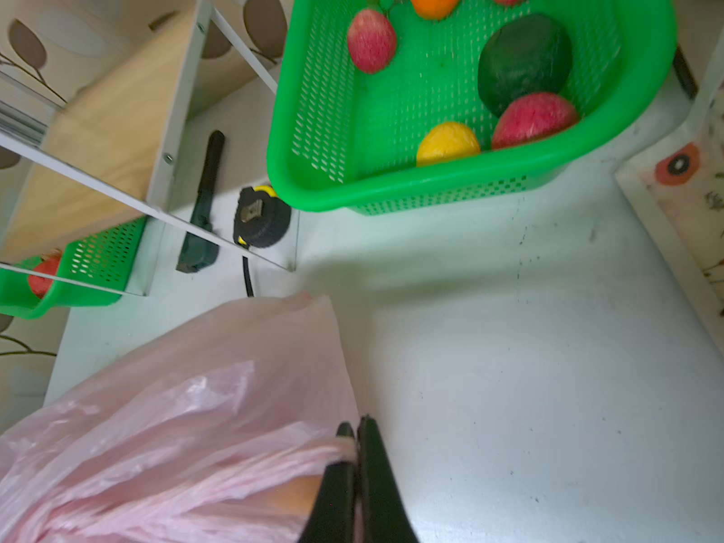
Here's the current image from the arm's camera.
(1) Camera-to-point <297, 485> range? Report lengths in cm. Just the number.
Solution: 6.8
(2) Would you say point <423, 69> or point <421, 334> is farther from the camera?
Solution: point <423, 69>
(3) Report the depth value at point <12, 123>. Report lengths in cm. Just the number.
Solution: 58.1
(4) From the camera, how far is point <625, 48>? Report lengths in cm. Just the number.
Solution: 15.9
